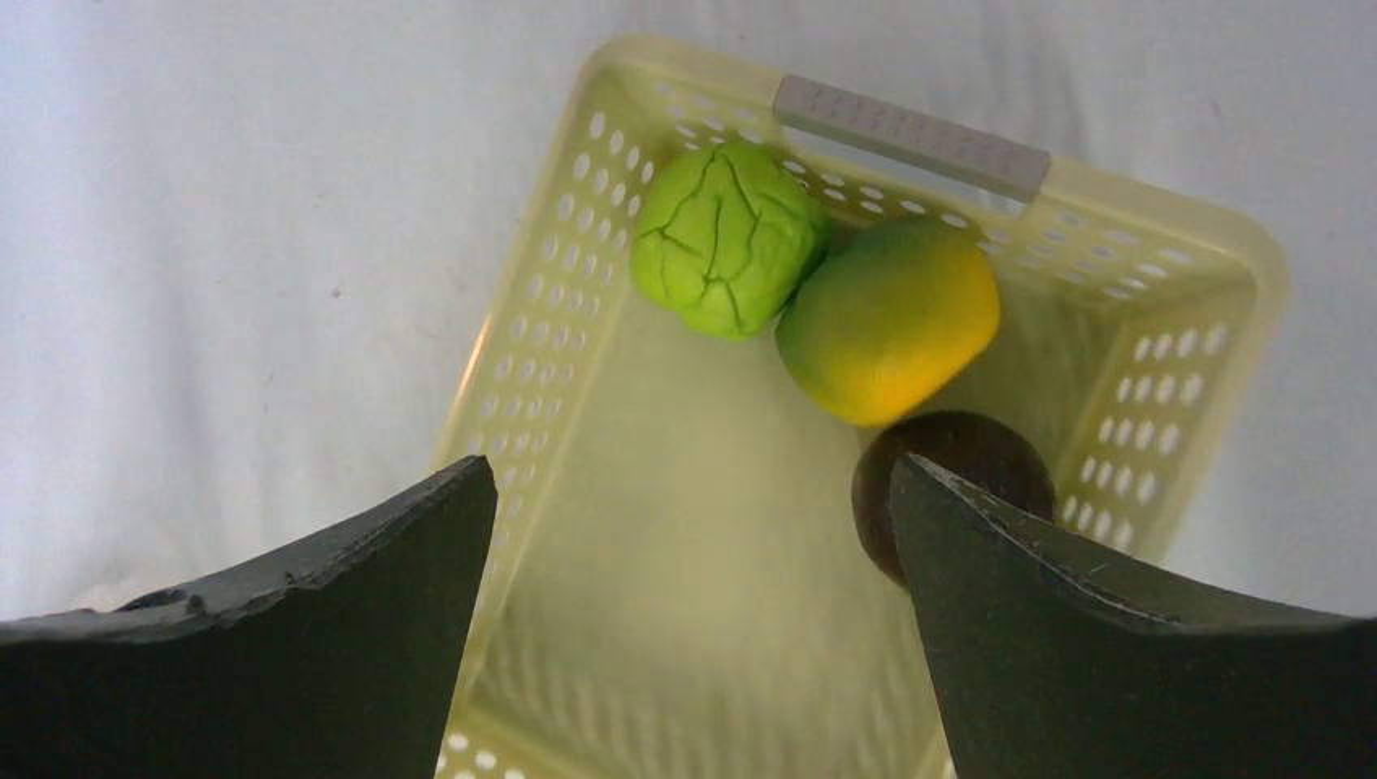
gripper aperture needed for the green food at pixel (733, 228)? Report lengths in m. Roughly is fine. About 0.06 m.
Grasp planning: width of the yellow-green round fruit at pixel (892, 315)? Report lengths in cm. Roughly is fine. About 7 cm.
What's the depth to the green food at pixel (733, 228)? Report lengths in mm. About 225 mm.
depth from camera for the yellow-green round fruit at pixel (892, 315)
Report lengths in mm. About 214 mm.
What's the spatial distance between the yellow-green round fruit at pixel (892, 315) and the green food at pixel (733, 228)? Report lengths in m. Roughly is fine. About 0.06 m.
